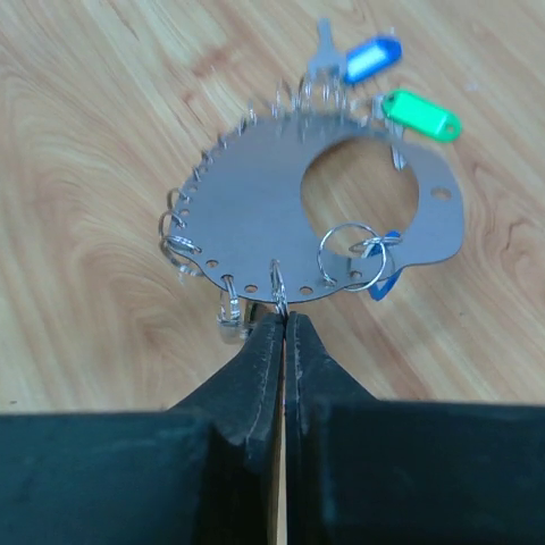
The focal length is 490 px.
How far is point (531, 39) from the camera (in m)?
0.31
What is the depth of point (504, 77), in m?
0.30
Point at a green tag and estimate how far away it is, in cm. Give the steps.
Pixel: (414, 112)
Edges: (385, 98), (458, 134)
Apparent span = √((458 - 385)² + (134 - 98)²) = 81 px
Real span ≈ 4.8 cm
Depth = focal length × real span / apparent span = 490 × 4.8 / 81 = 29.0 cm
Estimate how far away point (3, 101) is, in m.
0.29
